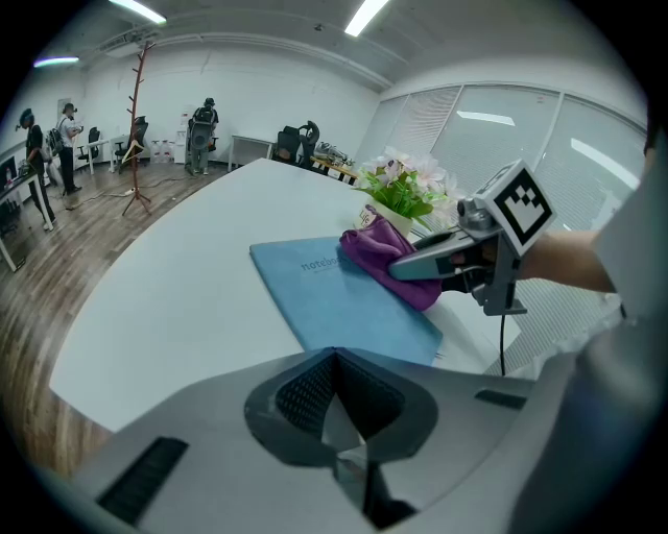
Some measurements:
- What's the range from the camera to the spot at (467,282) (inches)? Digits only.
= 7.1
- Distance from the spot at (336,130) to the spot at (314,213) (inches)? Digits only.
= 146.3
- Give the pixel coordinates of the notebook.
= (334,298)
